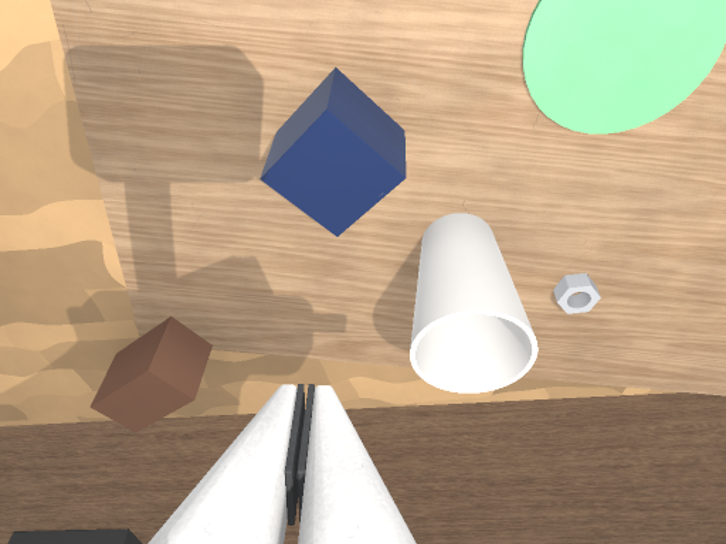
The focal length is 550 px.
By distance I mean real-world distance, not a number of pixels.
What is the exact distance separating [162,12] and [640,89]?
25.8 cm

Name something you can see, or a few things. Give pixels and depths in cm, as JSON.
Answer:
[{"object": "block", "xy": [153, 376], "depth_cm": 40.2}, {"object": "cube", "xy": [336, 155], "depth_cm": 27.8}, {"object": "coaster", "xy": [618, 58], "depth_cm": 29.0}, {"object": "cup", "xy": [464, 288], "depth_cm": 29.7}, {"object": "nut", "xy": [579, 299], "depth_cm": 40.1}]

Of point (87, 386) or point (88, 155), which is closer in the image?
point (88, 155)

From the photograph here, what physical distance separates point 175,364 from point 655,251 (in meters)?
0.354

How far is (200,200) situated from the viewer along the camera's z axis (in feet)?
1.199

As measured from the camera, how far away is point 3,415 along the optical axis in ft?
1.784

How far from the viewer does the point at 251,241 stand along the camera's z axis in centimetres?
38.6

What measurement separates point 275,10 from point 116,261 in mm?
220

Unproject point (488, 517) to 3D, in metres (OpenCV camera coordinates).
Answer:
(0.449, 0.881, 1.985)

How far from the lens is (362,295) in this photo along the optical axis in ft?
1.363

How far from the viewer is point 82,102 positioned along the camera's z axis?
1.062 ft

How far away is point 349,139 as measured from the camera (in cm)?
27.2

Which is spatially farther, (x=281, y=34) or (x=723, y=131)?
(x=723, y=131)

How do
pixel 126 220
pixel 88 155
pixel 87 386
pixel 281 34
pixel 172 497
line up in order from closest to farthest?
pixel 281 34
pixel 88 155
pixel 126 220
pixel 87 386
pixel 172 497

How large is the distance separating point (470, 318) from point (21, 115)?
0.301 meters

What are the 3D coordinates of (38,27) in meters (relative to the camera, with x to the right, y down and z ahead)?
(-0.174, -0.131, 0.297)

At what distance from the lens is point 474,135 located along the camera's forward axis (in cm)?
32.6

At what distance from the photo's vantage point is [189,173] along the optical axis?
0.352 meters
